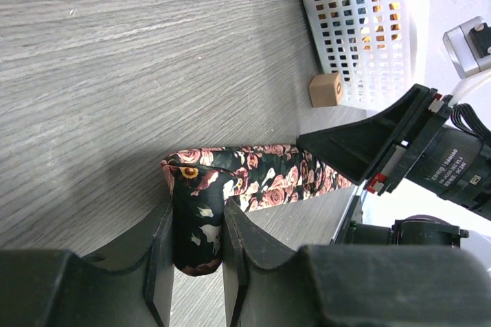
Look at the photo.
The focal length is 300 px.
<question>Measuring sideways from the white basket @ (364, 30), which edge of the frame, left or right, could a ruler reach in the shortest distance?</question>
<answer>right</answer>
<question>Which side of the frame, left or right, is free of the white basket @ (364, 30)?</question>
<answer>left</answer>
